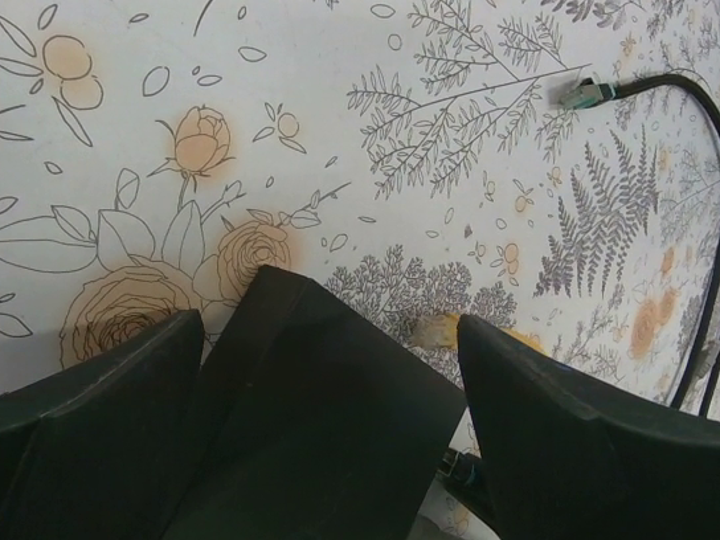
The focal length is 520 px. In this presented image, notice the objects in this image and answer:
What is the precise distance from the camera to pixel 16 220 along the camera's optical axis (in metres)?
0.116

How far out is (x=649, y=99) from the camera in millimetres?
331

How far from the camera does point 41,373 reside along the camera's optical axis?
0.412ft

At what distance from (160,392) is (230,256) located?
0.052m

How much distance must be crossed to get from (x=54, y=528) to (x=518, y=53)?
23.9cm

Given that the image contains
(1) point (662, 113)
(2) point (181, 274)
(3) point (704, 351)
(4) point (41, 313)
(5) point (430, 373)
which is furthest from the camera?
(3) point (704, 351)

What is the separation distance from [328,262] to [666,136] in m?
0.294

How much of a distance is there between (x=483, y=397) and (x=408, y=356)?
5.3cm

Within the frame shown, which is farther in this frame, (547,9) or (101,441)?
(547,9)

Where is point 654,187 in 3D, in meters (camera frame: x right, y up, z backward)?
(0.199, 0.056, -0.358)

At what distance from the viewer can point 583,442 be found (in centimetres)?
7.7

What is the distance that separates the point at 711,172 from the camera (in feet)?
1.405

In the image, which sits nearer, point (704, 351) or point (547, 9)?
point (547, 9)

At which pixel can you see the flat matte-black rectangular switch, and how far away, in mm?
(318, 448), 154 mm

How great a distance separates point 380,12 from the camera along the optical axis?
17.7 cm

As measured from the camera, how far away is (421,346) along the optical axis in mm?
222

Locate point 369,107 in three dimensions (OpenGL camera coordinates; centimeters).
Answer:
(0.3, 5.7, -18.1)

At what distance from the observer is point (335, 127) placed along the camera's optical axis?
17.3 centimetres
